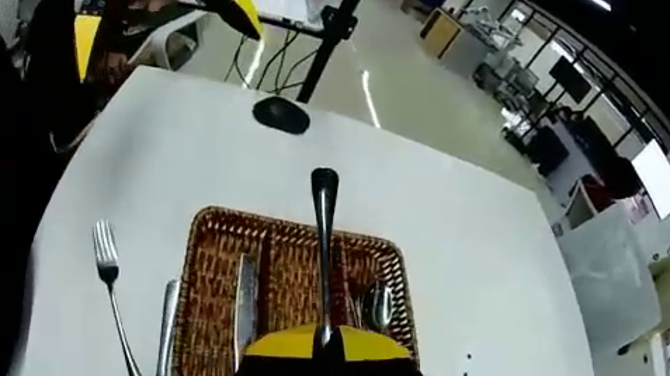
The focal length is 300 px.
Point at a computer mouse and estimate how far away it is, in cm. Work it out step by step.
Pixel: (277, 112)
Opposite edges: (255, 105), (310, 123)
Apparent size = √((310 − 255)² + (123 − 105)²) = 58 px
Physical size ≈ 10.1 cm
Distance = focal length × physical size ÷ apparent size = 300 × 10.1 ÷ 58 = 52.2 cm
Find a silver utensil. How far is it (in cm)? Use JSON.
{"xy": [103, 237], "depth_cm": 27.3}
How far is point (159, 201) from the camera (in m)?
0.332
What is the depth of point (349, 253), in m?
0.387
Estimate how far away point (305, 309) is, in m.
0.324
